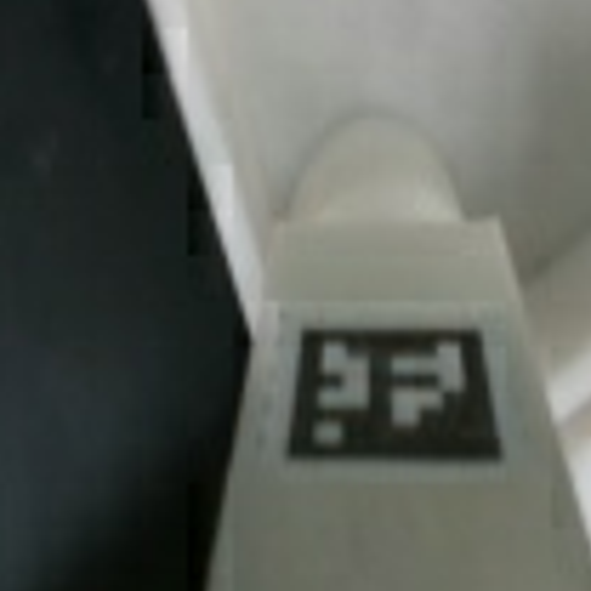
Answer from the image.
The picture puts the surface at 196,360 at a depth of 162 mm.
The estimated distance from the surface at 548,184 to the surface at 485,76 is 16 mm.
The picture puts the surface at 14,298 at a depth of 160 mm.
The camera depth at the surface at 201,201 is 157 mm.
